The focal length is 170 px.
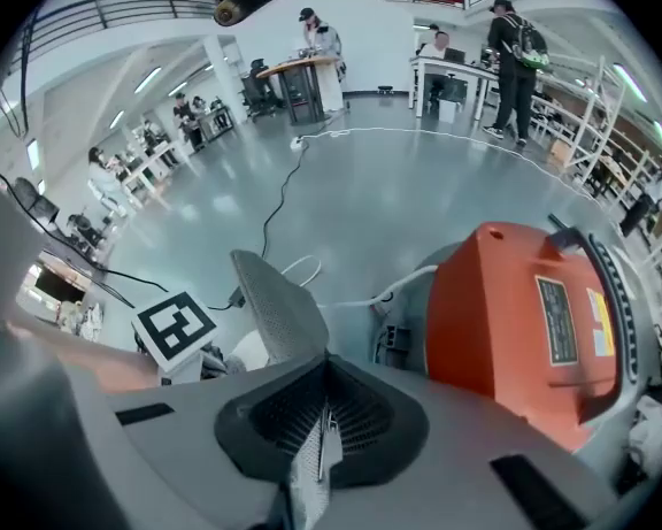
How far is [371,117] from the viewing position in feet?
5.56

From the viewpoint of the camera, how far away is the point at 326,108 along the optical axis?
2030 millimetres

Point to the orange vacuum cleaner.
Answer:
(524,316)

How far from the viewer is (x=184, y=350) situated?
10.5 centimetres

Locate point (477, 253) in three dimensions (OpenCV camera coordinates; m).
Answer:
(0.095, -0.008, 0.094)

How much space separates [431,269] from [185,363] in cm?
23.2

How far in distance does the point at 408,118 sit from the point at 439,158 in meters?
1.10

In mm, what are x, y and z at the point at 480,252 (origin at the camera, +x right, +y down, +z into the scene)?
(97, -9, 93)

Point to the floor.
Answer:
(340, 189)

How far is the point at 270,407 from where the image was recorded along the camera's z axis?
57 mm

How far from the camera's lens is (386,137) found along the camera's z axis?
1.30 m

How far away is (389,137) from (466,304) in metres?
1.72

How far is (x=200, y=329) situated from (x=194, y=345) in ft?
0.05

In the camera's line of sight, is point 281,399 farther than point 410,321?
No

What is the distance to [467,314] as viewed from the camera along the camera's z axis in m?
0.09

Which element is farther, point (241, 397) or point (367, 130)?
point (367, 130)

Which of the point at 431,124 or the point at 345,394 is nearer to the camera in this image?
the point at 345,394

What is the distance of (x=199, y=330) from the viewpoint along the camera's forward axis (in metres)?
0.12

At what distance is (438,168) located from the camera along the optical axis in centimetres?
95.9
